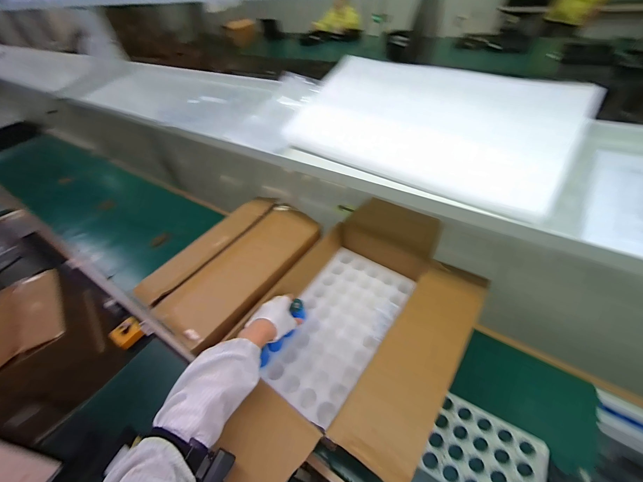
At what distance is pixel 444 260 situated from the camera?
124.2 centimetres

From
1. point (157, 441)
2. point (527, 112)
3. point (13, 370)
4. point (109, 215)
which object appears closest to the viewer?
point (157, 441)

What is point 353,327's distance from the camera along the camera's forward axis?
74.1 cm

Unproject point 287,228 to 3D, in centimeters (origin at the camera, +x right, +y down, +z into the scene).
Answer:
(-9.9, -3.5, 79.4)

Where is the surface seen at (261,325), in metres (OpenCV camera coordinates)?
(-0.121, 0.173, 0.558)

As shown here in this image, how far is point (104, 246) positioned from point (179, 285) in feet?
2.877

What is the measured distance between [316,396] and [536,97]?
28.37 inches

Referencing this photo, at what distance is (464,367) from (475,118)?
96.4 centimetres

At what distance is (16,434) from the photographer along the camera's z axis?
1.261m

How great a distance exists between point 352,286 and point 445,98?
1.750 ft

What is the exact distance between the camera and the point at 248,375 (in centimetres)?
47.5

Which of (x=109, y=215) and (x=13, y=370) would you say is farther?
(x=109, y=215)

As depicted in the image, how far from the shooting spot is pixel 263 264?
0.773 m

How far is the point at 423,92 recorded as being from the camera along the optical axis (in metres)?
0.534

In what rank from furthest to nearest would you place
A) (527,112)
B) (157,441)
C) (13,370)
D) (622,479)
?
(13,370), (622,479), (527,112), (157,441)

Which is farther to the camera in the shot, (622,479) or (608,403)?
(622,479)

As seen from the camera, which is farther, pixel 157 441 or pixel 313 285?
pixel 313 285

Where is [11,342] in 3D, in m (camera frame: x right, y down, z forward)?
(-1.306, 0.429, 1.162)

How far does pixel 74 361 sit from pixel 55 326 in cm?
18.6

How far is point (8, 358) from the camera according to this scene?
114.6 centimetres

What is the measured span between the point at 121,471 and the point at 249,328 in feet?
0.866

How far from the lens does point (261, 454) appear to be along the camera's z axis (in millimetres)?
456

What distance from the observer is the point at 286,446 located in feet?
1.547
